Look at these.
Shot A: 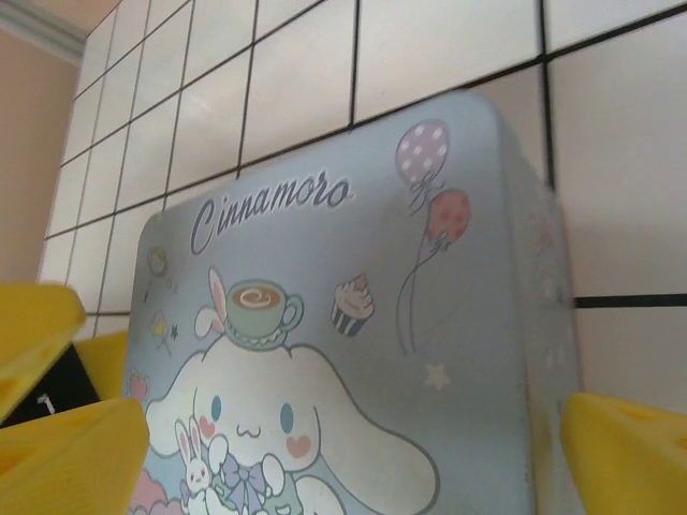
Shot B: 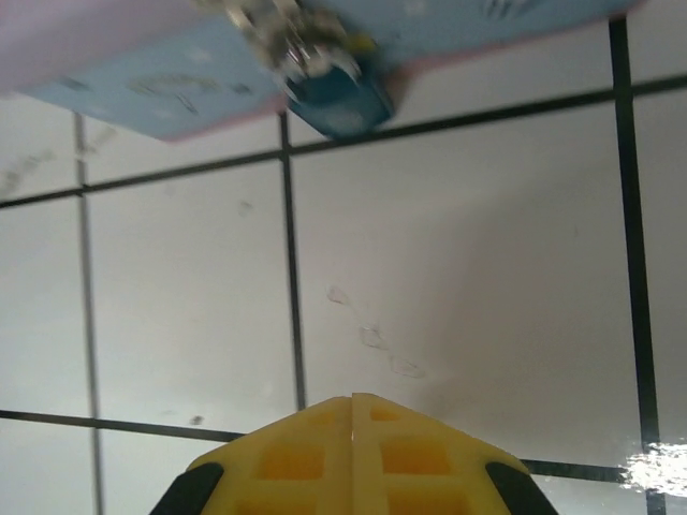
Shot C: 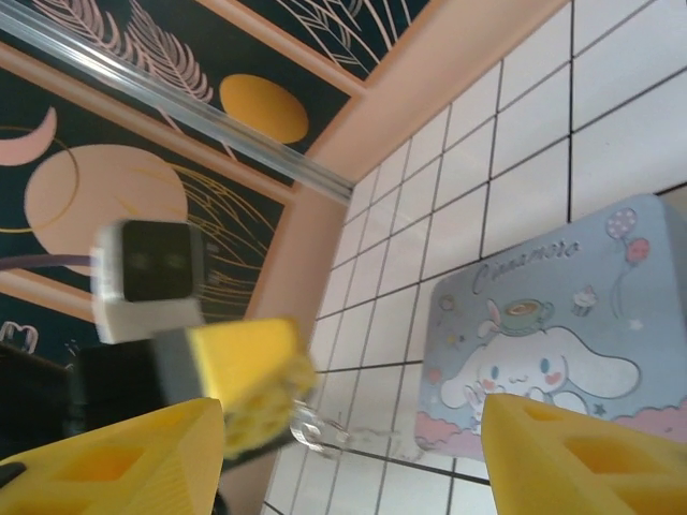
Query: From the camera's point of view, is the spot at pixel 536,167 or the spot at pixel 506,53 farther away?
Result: The spot at pixel 506,53.
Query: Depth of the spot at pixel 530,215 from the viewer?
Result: About 38.8 cm.
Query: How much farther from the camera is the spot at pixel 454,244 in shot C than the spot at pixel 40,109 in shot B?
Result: 28.9 cm.
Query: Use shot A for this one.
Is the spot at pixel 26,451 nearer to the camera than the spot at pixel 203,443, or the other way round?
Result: The spot at pixel 26,451.
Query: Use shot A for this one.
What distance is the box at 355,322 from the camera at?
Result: About 11.2 cm.
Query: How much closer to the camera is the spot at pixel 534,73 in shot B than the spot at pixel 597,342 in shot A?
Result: 2.4 cm.
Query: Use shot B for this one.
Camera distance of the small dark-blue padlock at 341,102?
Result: About 11.2 cm.
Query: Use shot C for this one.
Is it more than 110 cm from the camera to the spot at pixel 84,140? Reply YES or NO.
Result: NO.
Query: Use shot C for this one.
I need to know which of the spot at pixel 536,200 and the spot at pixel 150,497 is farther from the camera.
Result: The spot at pixel 536,200.
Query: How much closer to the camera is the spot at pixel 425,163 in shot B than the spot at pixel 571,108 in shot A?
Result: 3.3 cm.
